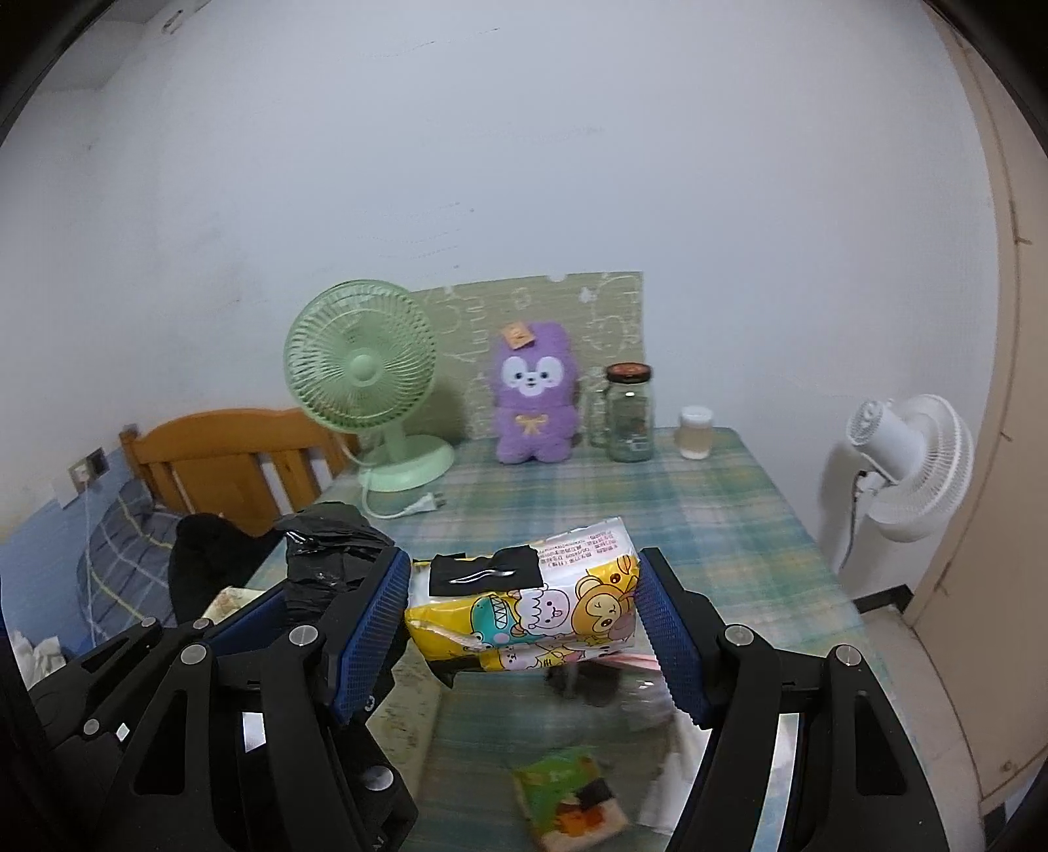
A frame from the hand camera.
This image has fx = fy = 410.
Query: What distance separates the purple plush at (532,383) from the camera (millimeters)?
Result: Maybe 599 millimeters.
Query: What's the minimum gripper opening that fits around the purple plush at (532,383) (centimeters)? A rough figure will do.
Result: That'd be about 12 centimeters.
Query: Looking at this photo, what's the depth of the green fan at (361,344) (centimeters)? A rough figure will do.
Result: It's 47 centimeters away.
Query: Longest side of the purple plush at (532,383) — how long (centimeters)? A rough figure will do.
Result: I make the purple plush at (532,383) about 22 centimeters.
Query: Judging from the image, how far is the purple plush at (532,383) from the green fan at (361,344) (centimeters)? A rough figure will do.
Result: ~26 centimeters
